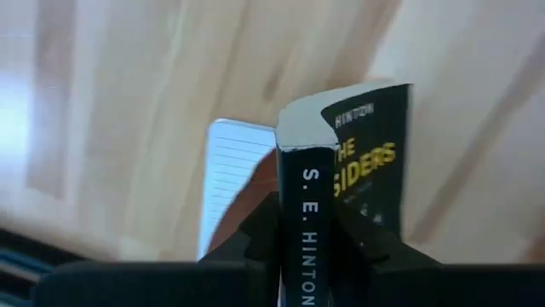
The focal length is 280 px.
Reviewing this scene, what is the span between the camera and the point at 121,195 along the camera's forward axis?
240 mm

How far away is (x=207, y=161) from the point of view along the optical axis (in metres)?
0.22

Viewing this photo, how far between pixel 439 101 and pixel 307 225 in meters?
0.17

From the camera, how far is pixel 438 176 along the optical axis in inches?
8.34

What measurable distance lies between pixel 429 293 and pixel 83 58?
24.8 centimetres

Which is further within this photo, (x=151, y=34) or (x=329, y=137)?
(x=151, y=34)

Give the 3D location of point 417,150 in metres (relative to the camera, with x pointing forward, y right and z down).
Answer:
(0.206, 0.107, -0.004)

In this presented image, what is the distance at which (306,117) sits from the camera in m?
0.09

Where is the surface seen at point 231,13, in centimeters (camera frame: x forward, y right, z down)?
(18.4, -2.9, -9.6)

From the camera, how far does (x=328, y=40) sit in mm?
185

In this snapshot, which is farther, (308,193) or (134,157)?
(134,157)

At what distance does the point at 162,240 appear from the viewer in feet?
0.83

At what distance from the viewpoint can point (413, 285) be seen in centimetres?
4.3

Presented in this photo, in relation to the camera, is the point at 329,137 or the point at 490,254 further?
the point at 490,254

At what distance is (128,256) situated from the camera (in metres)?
0.26

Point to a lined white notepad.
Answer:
(232, 183)

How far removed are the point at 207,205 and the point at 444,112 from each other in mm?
197

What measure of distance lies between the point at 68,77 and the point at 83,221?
131mm
